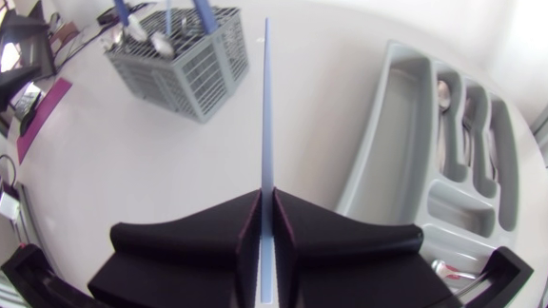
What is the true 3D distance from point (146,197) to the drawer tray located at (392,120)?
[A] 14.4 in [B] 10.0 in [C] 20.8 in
[A]

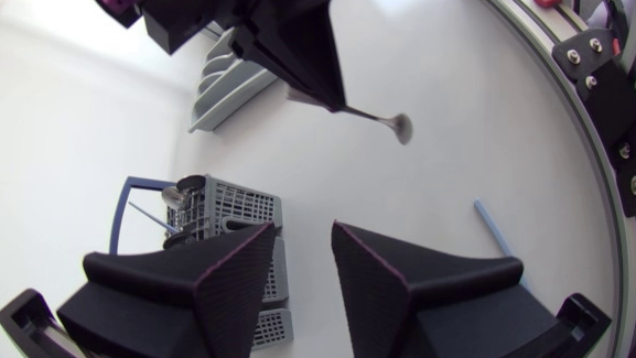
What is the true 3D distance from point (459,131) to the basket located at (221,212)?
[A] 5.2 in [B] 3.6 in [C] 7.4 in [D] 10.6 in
[D]

